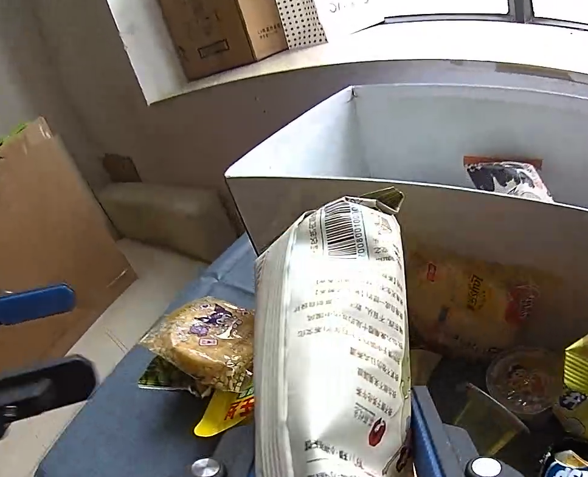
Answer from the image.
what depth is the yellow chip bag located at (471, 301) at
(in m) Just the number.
0.186
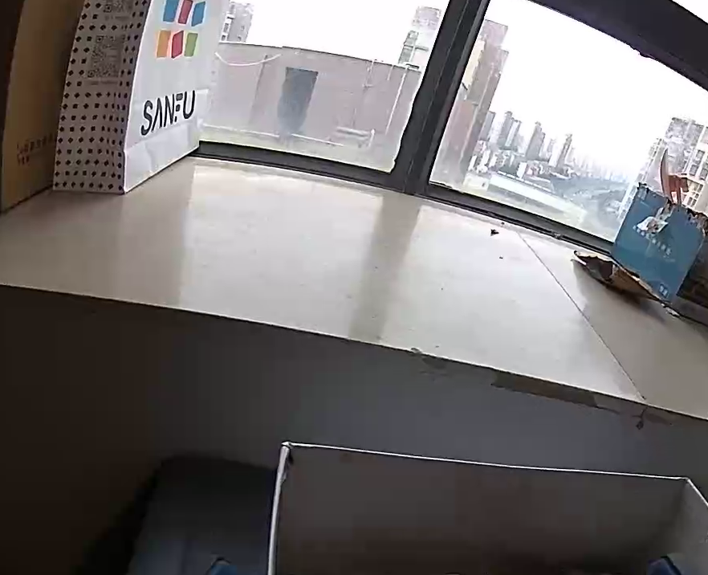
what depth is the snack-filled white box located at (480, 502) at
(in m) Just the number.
0.263
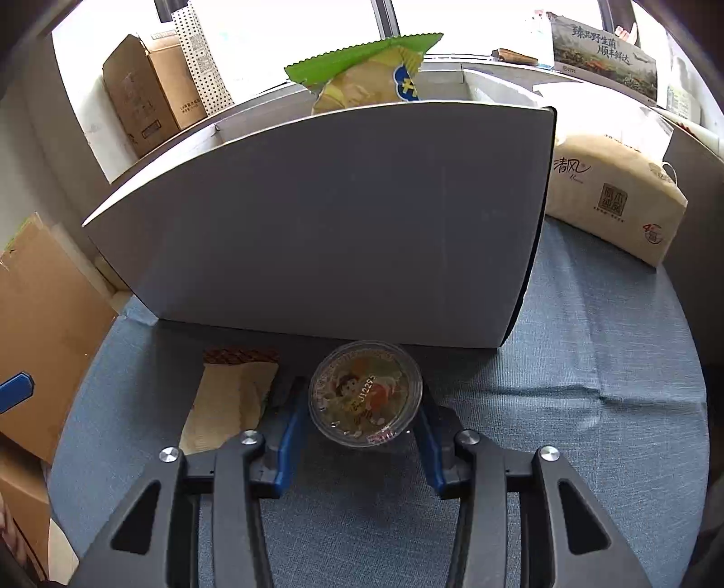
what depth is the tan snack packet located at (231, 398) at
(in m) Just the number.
0.133
